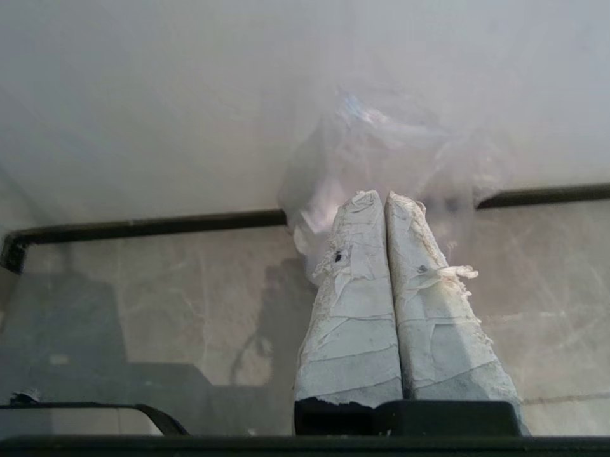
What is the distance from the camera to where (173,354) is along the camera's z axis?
0.726 m

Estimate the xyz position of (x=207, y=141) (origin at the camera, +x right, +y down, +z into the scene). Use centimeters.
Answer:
(-14.4, -12.9, 63.2)

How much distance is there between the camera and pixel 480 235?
80.3cm

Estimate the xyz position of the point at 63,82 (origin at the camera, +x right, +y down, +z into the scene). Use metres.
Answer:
(-0.294, -0.179, 0.535)

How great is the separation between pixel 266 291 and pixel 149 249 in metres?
0.250

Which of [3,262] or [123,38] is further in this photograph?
[3,262]

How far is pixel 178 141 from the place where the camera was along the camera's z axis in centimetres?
63.1

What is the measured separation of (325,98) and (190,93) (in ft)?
0.576

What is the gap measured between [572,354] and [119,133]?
80.2cm

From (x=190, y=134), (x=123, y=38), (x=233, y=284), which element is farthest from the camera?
(x=233, y=284)

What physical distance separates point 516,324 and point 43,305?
2.805 feet

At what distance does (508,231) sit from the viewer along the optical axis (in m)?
0.798

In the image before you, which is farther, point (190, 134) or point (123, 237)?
point (123, 237)

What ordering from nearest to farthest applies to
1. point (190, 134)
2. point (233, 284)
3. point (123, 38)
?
point (123, 38), point (190, 134), point (233, 284)

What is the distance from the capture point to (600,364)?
64.7cm

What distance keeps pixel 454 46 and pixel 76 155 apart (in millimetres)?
559

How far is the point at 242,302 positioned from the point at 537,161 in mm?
581

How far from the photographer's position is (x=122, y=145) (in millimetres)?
634

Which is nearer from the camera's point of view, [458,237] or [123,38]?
[123,38]

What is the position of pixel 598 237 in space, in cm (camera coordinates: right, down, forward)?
(58.3, 1.8, 76.7)

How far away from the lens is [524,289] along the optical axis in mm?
734

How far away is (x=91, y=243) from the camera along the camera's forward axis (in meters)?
0.851

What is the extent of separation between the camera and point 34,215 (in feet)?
2.625
